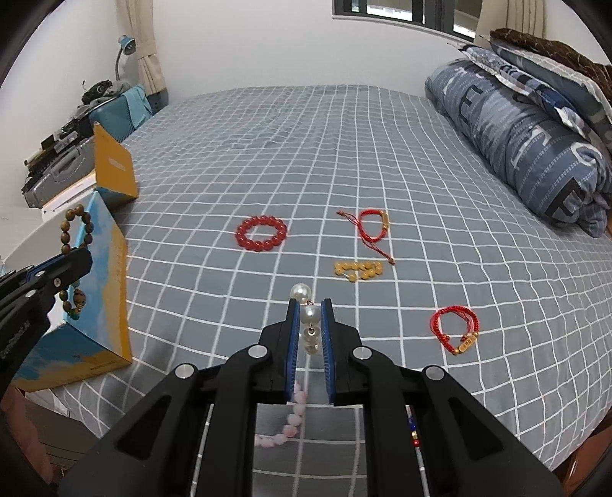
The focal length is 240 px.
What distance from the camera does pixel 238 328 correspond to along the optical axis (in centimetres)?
23.5

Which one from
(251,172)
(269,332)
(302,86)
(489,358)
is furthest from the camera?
(302,86)

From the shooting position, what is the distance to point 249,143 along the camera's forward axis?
0.603 metres

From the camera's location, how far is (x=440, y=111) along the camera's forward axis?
785mm

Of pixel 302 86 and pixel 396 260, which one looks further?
pixel 302 86

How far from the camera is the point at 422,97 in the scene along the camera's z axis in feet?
2.871

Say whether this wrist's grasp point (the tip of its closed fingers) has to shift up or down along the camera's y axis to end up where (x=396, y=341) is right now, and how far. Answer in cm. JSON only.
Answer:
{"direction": "down", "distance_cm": 6.1}

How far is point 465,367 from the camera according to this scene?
194mm

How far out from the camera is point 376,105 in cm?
79.0

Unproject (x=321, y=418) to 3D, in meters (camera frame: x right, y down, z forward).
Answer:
(0.008, 0.153, 0.173)

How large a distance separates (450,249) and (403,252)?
8.2 centimetres

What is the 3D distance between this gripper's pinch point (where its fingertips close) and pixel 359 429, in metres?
0.136

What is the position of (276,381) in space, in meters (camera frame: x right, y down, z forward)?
(-0.011, 0.041, 0.064)

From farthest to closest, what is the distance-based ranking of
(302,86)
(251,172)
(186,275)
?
(302,86)
(251,172)
(186,275)

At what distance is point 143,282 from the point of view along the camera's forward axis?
0.272 meters

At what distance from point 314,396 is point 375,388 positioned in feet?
0.540

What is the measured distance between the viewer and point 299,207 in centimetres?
38.1

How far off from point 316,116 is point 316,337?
807mm

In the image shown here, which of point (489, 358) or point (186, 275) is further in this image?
point (186, 275)

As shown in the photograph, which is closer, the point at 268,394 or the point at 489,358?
the point at 268,394

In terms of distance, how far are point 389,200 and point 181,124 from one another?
0.917 meters

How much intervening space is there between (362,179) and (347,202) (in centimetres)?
9.6

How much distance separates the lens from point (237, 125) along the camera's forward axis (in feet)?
2.389

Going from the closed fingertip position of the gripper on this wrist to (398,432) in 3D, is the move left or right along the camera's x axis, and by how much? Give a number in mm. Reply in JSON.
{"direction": "right", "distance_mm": 20}

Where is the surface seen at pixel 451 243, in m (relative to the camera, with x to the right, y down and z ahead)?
(0.214, -0.008, 0.318)

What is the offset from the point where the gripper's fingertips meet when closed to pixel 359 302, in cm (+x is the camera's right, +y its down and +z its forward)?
(5.2, 2.4, 12.8)

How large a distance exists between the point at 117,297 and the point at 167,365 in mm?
124
